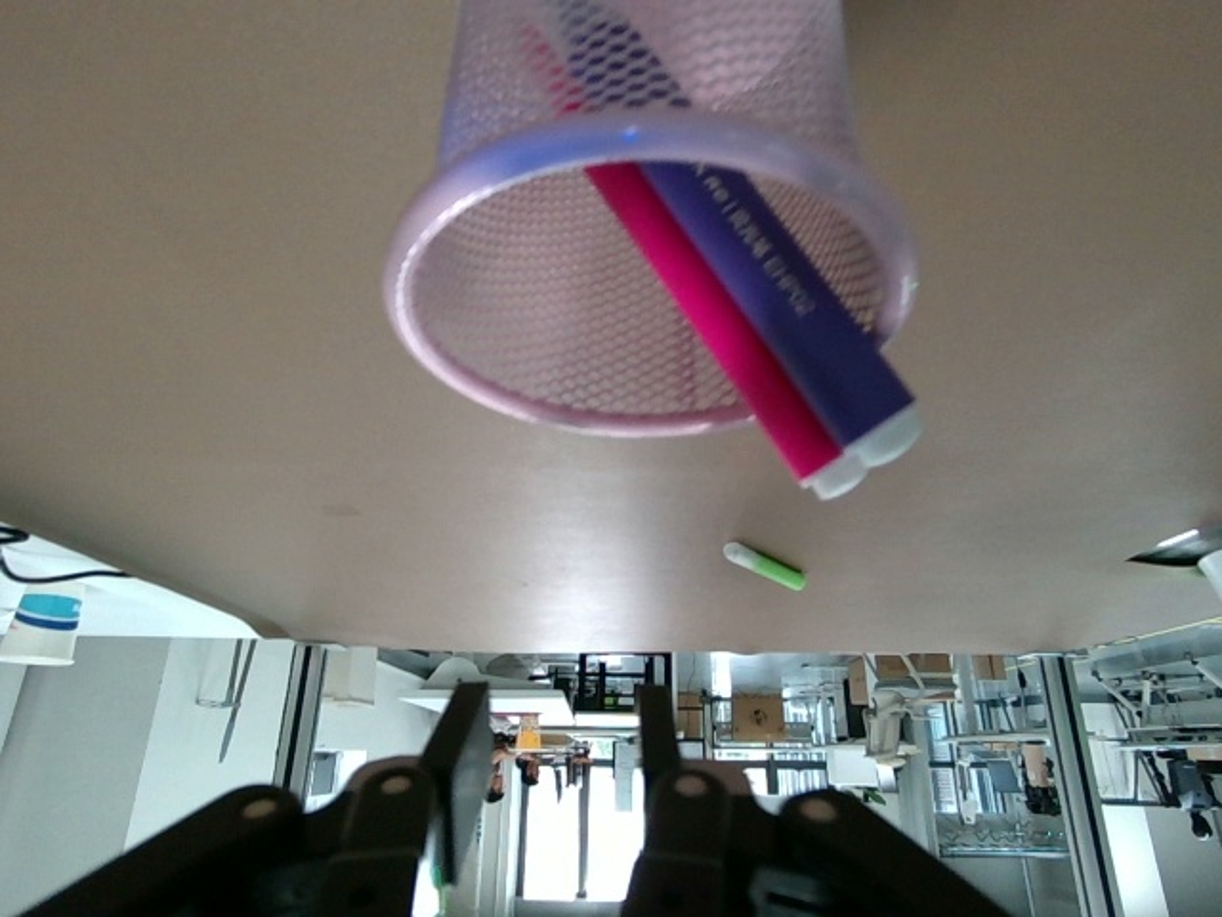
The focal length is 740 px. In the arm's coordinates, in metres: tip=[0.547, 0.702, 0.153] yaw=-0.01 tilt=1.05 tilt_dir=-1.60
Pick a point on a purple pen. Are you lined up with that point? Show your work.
Purple pen: at (783, 287)
Where the gripper would land if it went straight down: (590, 180)
Gap right in the picture ≈ 0.038 m
Gap up in the picture ≈ 0.067 m (measured in the arm's xy plane; from this camera angle, the point appears below the landing spot)
Picture right, in the arm's axes = (cos(yaw), sin(yaw)) = (cos(-0.01), sin(-0.01)) = (1.000, -0.010)
Picture up, in the arm's axes = (-sin(yaw), cos(yaw)) = (0.010, 1.000)
Move = gap right × picture right + gap up × picture up = 0.038 × (1.000, -0.010) + 0.067 × (0.010, 1.000) = (0.039, 0.067) m
Goal = tip + move = (0.547, 0.702) + (0.039, 0.067) = (0.586, 0.769) m
Length of the move = √(0.039² + 0.067²) = 0.078 m
Lined up (within 0.02 m)? 0.078 ≥ 0.02, so no
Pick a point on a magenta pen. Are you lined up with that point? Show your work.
Magenta pen: at (705, 325)
Where the gripper would land if it went straight down: (590, 180)
Gap right in the picture ≈ 0.026 m
Gap up in the picture ≈ 0.057 m (measured in the arm's xy plane; from this camera angle, the point appears below the landing spot)
Picture right, in the arm's axes = (cos(yaw), sin(yaw)) = (cos(-0.01), sin(-0.01)) = (1.000, -0.010)
Picture up, in the arm's axes = (-sin(yaw), cos(yaw)) = (0.010, 1.000)
Move = gap right × picture right + gap up × picture up = 0.026 × (1.000, -0.010) + 0.057 × (0.010, 1.000) = (0.027, 0.057) m
Goal = tip + move = (0.547, 0.702) + (0.027, 0.057) = (0.574, 0.759) m
Length of the move = √(0.027² + 0.057²) = 0.063 m
Lined up (within 0.02 m)? 0.063 ≥ 0.02, so no
